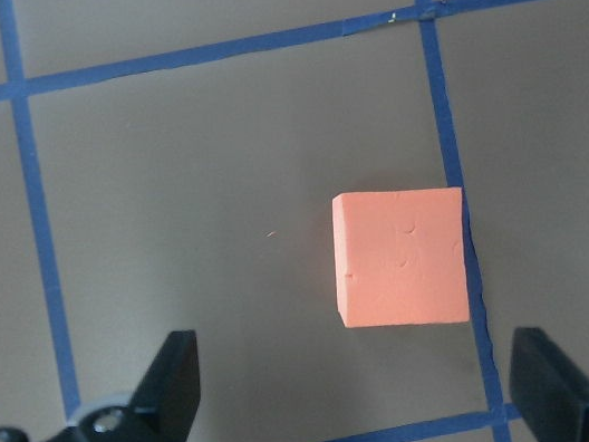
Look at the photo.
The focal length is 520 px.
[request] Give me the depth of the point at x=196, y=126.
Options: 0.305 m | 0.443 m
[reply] 0.305 m
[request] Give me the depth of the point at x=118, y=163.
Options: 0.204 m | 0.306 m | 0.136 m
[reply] 0.306 m
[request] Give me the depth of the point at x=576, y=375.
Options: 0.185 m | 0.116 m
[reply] 0.116 m
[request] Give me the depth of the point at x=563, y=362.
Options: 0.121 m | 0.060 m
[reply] 0.121 m
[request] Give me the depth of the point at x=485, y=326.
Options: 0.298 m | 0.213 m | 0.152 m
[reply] 0.298 m
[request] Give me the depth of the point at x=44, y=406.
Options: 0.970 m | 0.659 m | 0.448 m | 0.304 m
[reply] 0.304 m
